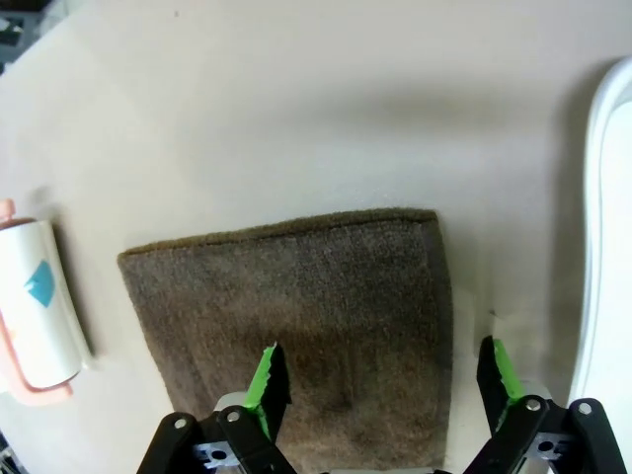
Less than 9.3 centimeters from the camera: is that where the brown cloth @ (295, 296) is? Nope.
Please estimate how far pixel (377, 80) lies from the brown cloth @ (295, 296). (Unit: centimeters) 9.6
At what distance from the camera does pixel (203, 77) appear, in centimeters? 15.0
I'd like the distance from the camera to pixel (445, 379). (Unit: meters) 0.147
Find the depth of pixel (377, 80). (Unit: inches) 5.1
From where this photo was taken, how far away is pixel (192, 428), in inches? 3.4
